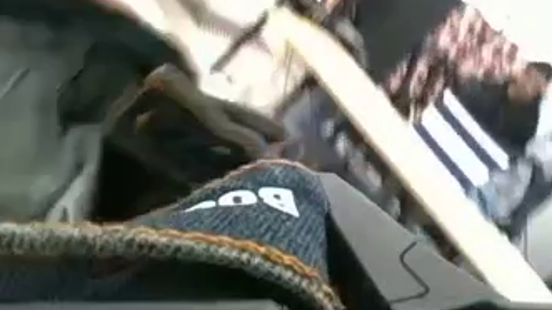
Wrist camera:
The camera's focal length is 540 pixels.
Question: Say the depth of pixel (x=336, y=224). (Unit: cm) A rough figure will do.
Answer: The depth is 8 cm.

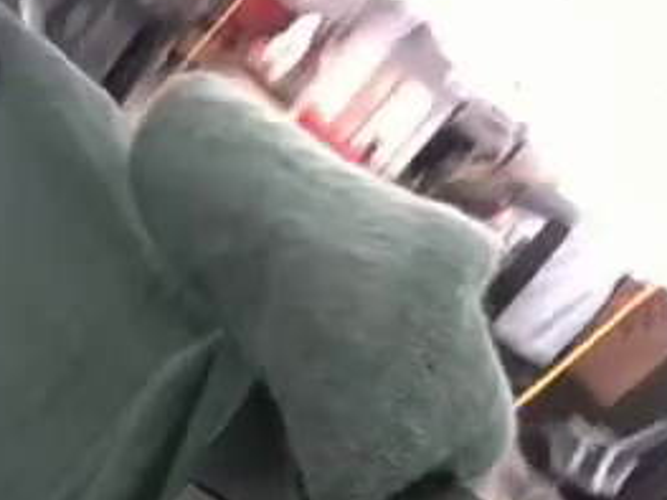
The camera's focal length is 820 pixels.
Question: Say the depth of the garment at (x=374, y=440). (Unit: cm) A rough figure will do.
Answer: The depth is 8 cm.

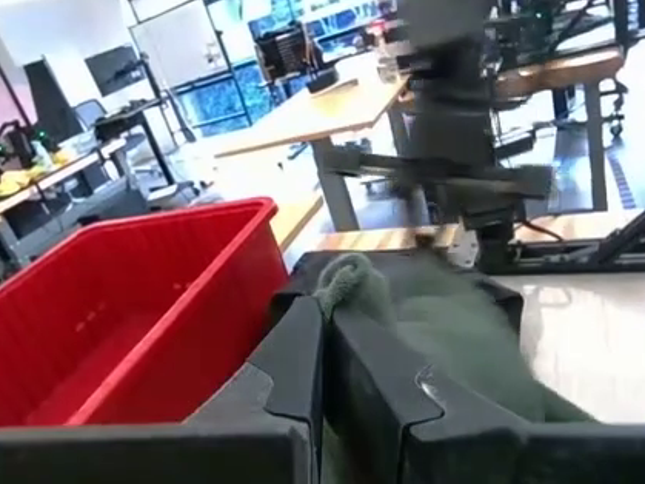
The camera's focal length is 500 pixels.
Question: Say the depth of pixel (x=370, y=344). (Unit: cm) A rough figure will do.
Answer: The depth is 8 cm.

